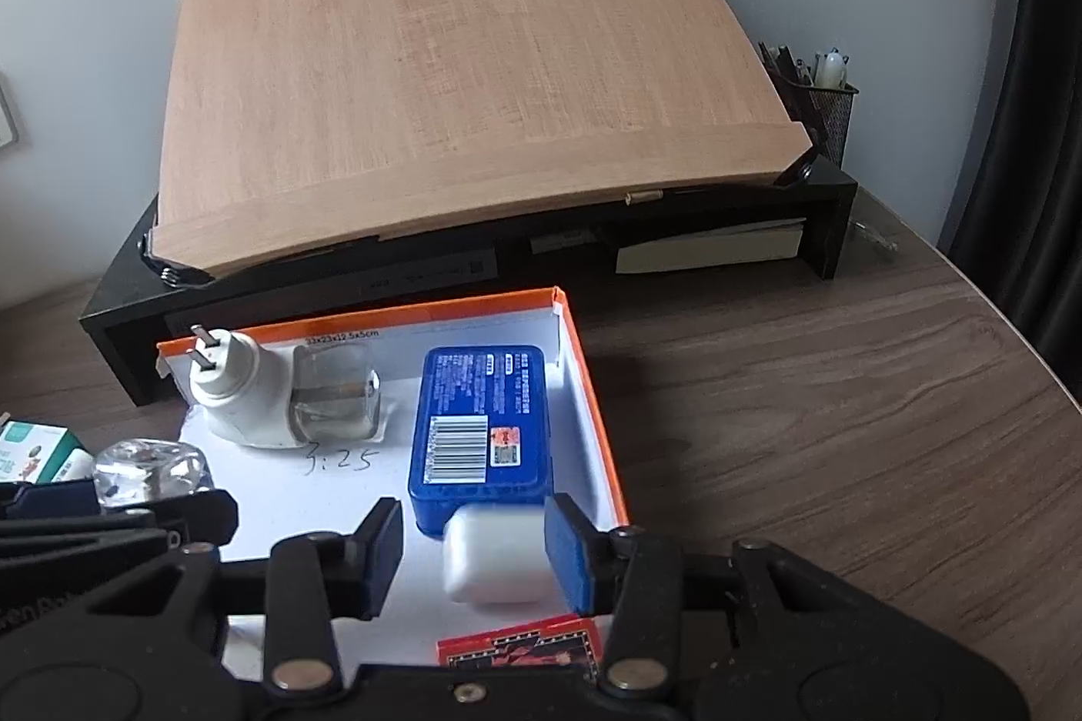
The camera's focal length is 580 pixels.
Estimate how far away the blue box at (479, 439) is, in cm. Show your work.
True size ≈ 5.7 cm
Edges: (412, 444), (550, 434)
Apparent size = √((550 - 412)² + (444 - 434)²) = 138 px
Distance = focal length · true size / apparent size = 580 · 5.7 / 138 = 24.0 cm
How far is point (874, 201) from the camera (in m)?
0.408
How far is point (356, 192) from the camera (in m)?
0.270
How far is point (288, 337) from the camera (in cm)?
28.9
